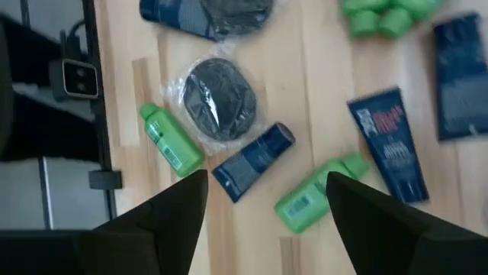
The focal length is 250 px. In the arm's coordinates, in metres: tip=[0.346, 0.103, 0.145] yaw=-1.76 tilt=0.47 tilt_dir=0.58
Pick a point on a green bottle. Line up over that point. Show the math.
Green bottle: at (313, 200)
Spot straight below the gripper: (306, 154)
Error right in the picture ≈ 0.010 m
Error up in the picture ≈ -0.041 m
Picture right, in the arm's axes = (cos(yaw), sin(yaw)) = (cos(-1.76), sin(-1.76)) = (-0.188, -0.982)
Picture up, in the arm's axes = (-sin(yaw), cos(yaw)) = (0.982, -0.188)
Move = error right × picture right + error up × picture up = 0.010 × (-0.188, -0.982) + (-0.041) × (0.982, -0.188) = (-0.042, -0.002) m
New position = tip + move = (0.346, 0.103) + (-0.042, -0.002) = (0.304, 0.101) m
Length of the move = √((-0.042)² + (-0.002)²) = 0.042 m
Lined up already (within 0.02 m)? 0.042 ≥ 0.02, so no
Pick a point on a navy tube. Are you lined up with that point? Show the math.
Navy tube: at (252, 162)
Spot straight below the gripper: (306, 154)
Error right in the picture ≈ -0.052 m
Error up in the picture ≈ -0.008 m
Picture right, in the arm's axes = (cos(yaw), sin(yaw)) = (cos(-1.76), sin(-1.76)) = (-0.188, -0.982)
Picture up, in the arm's axes = (-sin(yaw), cos(yaw)) = (0.982, -0.188)
Move = error right × picture right + error up × picture up = -0.052 × (-0.188, -0.982) + (-0.008) × (0.982, -0.188) = (0.002, 0.053) m
New position = tip + move = (0.346, 0.103) + (0.002, 0.053) = (0.348, 0.156) m
Length of the move = √(0.002² + 0.053²) = 0.053 m
Lined up (within 0.02 m)? 0.053 ≥ 0.02, so no
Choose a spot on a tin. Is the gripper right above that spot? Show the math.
Tin: at (219, 108)
Spot straight below the gripper: (306, 154)
Error right in the picture ≈ -0.093 m
Error up in the picture ≈ 0.049 m
Picture right, in the arm's axes = (cos(yaw), sin(yaw)) = (cos(-1.76), sin(-1.76)) = (-0.188, -0.982)
Picture up, in the arm's axes = (-sin(yaw), cos(yaw)) = (0.982, -0.188)
Move = error right × picture right + error up × picture up = -0.093 × (-0.188, -0.982) + 0.049 × (0.982, -0.188) = (0.066, 0.082) m
New position = tip + move = (0.346, 0.103) + (0.066, 0.082) = (0.412, 0.185) m
Length of the move = √(0.066² + 0.082²) = 0.105 m
Lined up (within 0.02 m)? 0.105 ≥ 0.02, so no
